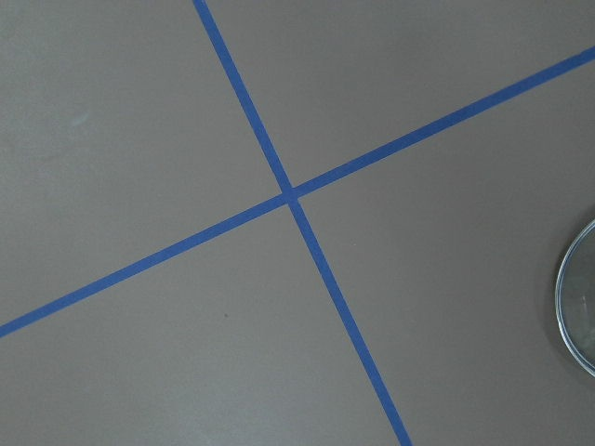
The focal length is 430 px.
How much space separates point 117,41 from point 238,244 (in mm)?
212

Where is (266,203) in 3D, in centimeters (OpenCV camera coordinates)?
(-2.8, -1.9, 38.9)

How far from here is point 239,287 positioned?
396 mm

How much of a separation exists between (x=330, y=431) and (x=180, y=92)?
1.113 ft

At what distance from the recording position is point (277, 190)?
0.387 m

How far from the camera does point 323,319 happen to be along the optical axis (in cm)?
39.4

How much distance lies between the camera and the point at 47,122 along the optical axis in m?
0.396

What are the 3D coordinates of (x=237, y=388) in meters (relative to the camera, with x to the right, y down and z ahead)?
(-0.056, 0.154, 0.404)

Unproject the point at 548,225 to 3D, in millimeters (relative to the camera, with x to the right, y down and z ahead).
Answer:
(218, 0, 374)

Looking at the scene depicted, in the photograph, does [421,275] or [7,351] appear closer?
[421,275]

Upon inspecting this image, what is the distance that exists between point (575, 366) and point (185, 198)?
0.380m

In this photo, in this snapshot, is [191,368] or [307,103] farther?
[191,368]

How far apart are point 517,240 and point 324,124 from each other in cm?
19.7

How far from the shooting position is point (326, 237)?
388 millimetres

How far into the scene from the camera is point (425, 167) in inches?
14.85

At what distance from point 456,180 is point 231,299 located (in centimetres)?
22.7

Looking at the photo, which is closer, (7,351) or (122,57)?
(122,57)

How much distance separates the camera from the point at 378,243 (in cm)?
38.5

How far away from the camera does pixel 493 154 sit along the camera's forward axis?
1.223 ft

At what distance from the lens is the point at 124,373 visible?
1.344 feet

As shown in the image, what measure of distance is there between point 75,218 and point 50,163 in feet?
0.184
